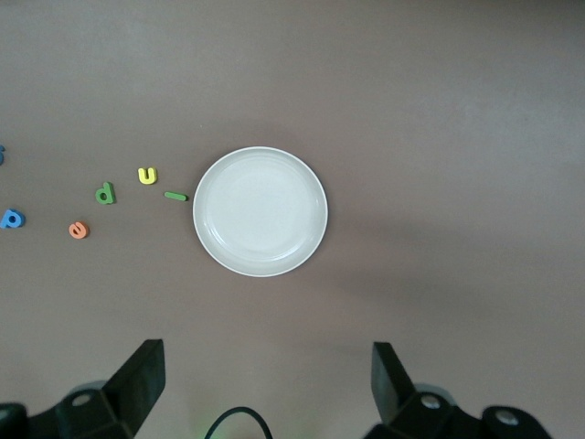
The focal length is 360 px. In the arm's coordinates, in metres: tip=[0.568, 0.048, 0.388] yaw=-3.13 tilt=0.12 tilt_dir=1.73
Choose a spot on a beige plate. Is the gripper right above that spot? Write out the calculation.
Beige plate: pixel (261, 212)
Spot straight below the gripper: (279, 199)
Error right in the picture ≈ -0.028 m
Error up in the picture ≈ -0.020 m
Picture right, in the arm's axes = (cos(yaw), sin(yaw)) = (cos(-3.13), sin(-3.13)) = (-1.000, -0.012)
Picture up, in the arm's axes = (-sin(yaw), cos(yaw)) = (0.012, -1.000)
Move = error right × picture right + error up × picture up = -0.028 × (-1.000, -0.012) + (-0.020) × (0.012, -1.000) = (0.028, 0.020) m
Goal = tip + move = (0.568, 0.048) + (0.028, 0.020) = (0.596, 0.068) m
Length of the move = √(0.028² + 0.020²) = 0.034 m
Lined up (within 0.02 m)? 0.034 ≥ 0.02, so no
